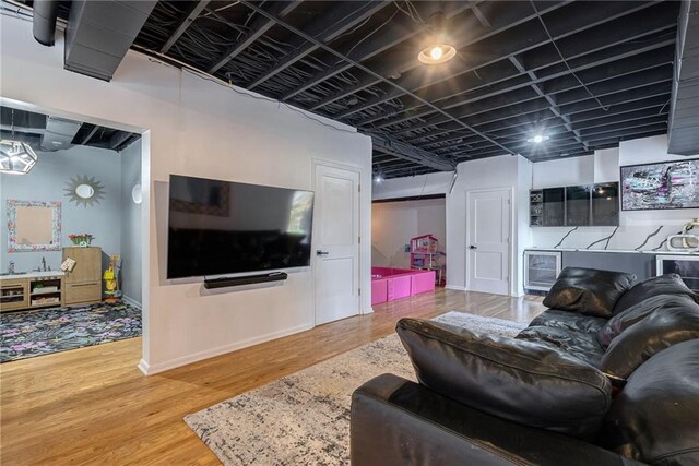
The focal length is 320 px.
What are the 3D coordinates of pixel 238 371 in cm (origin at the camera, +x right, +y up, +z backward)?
(-99, -123, -283)

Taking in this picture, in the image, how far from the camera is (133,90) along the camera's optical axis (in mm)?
2705

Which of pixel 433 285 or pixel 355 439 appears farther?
pixel 433 285

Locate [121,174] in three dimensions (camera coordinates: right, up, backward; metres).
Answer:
(-4.30, 1.11, -6.01)

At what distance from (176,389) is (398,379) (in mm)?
2196

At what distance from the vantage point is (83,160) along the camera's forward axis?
18.5 feet

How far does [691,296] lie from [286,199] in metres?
3.46

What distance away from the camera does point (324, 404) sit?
2.26 meters

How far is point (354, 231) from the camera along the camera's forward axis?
4.69m

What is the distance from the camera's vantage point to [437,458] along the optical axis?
86 centimetres

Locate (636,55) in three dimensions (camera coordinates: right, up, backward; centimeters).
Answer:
(268, 166, -297)

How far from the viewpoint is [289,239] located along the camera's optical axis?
3703 mm

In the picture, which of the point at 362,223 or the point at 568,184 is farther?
the point at 568,184

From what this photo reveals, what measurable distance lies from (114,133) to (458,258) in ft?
22.8

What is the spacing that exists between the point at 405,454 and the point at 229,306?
2.76 m

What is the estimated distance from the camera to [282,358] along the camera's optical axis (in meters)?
3.12

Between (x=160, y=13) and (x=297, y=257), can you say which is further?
(x=297, y=257)

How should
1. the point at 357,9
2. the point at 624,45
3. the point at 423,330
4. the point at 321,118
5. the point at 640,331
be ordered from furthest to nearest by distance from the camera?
1. the point at 321,118
2. the point at 624,45
3. the point at 357,9
4. the point at 640,331
5. the point at 423,330

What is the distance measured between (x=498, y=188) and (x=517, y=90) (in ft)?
9.81

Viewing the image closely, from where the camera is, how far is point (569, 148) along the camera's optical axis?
5836 millimetres

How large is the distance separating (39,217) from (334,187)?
5.05 metres

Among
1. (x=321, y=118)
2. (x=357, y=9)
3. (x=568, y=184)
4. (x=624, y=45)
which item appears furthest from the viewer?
(x=568, y=184)

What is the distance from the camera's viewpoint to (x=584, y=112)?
13.8ft
